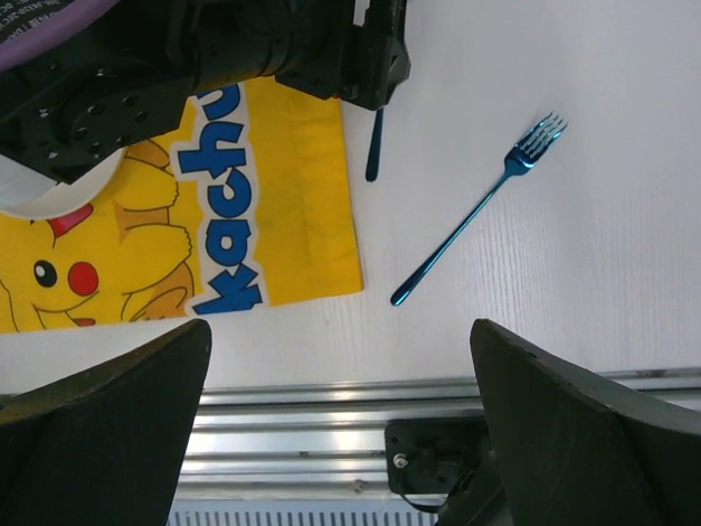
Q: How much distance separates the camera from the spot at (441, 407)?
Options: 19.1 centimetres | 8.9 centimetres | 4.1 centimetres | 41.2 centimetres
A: 41.2 centimetres
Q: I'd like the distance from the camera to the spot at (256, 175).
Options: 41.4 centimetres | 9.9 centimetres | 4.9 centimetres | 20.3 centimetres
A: 41.4 centimetres
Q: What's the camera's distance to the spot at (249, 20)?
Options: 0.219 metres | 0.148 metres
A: 0.219 metres
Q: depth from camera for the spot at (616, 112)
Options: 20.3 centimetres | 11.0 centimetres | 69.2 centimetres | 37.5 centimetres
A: 37.5 centimetres
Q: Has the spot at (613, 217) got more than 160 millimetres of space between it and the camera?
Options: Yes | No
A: Yes
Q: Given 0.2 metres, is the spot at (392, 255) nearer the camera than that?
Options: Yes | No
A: No
